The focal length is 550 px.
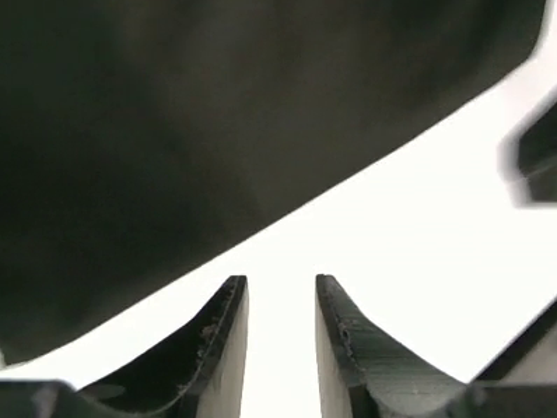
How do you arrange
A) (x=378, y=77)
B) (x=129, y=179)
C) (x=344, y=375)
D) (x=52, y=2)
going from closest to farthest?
(x=344, y=375), (x=52, y=2), (x=129, y=179), (x=378, y=77)

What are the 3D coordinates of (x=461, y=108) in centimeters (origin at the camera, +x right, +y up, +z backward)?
(8.0, 4.4, -23.9)

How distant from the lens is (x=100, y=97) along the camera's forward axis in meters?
0.14

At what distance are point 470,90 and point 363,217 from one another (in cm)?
6.9

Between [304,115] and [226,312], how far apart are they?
84 mm

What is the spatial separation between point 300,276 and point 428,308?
0.336 ft

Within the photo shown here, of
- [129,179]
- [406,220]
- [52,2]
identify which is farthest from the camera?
[406,220]

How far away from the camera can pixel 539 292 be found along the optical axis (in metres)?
0.37

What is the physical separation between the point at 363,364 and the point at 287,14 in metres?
0.11

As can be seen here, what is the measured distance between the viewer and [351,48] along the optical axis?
0.18 meters

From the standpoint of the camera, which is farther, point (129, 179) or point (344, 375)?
point (129, 179)

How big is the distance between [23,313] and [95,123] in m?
0.06

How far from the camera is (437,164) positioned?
244 millimetres

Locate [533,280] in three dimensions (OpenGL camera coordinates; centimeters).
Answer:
(16.7, -4.7, -35.2)

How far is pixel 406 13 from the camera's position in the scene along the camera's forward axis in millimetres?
186

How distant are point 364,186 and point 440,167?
0.05 meters

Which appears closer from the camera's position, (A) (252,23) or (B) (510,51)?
(A) (252,23)

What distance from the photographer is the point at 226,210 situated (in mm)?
173

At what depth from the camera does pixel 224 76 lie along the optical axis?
154 mm

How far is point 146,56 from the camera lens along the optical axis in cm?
13.9

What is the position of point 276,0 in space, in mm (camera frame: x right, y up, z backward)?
(-1, 59, -154)

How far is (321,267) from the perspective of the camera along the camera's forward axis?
0.22 m

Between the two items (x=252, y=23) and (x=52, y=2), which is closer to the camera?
(x=52, y=2)
